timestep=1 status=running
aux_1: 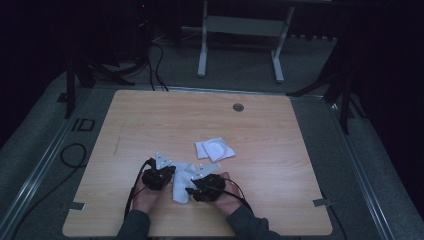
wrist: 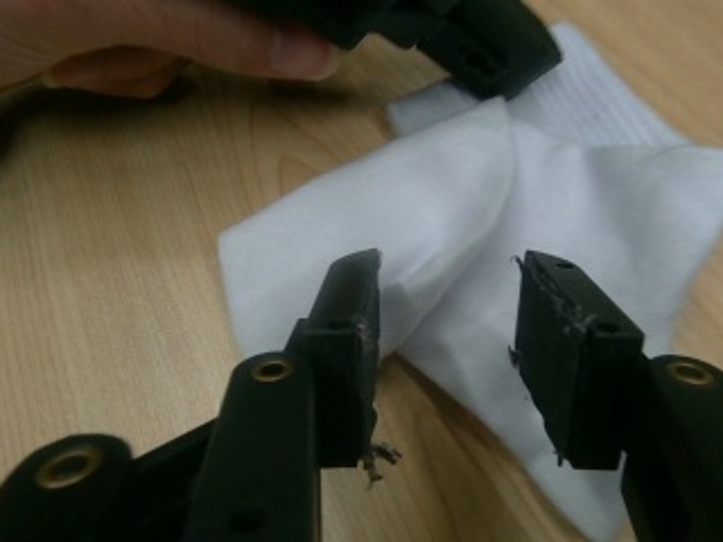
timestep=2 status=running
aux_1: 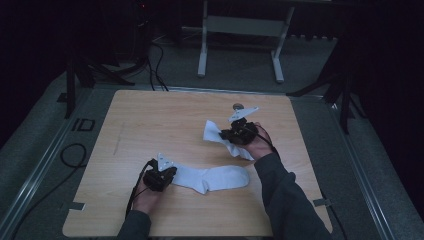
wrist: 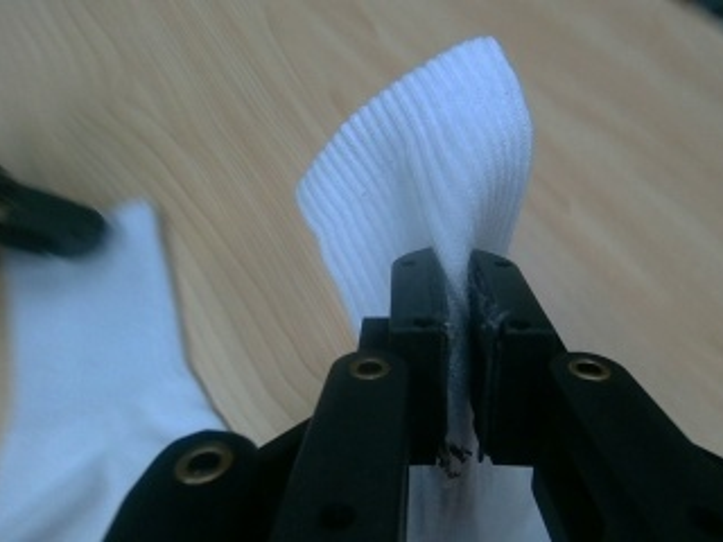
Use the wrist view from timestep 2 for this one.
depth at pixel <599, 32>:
12 inches
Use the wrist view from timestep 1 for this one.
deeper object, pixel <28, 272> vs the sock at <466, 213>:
Pixel <28, 272>
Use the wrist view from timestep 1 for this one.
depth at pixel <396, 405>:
5 inches
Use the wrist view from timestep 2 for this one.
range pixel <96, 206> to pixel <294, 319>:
5 inches
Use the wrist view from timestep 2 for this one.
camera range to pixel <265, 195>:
10 inches
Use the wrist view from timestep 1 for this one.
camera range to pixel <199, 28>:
5 inches
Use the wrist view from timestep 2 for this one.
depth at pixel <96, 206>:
11 inches
